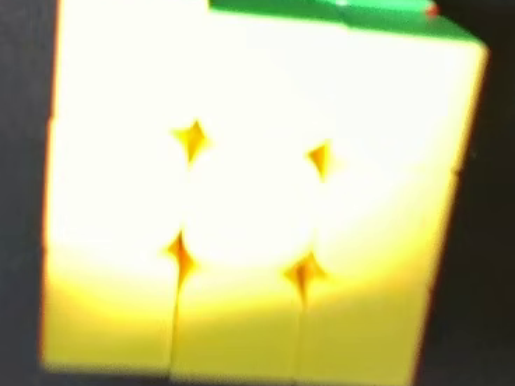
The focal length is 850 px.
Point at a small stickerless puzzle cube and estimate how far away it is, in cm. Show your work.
Location: (260, 123)
Edge pixels: (48, 158), (456, 183)
Size in the image = sqrt((456 - 48)^2 + (183 - 158)^2) = 409 px
Actual size: about 5.8 cm
Distance from the camera = focal length * actual size / size in the image = 850 * 5.8 / 409 = 12.1 cm
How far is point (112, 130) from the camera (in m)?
0.116
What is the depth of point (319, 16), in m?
0.119
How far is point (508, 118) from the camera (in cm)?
18.3
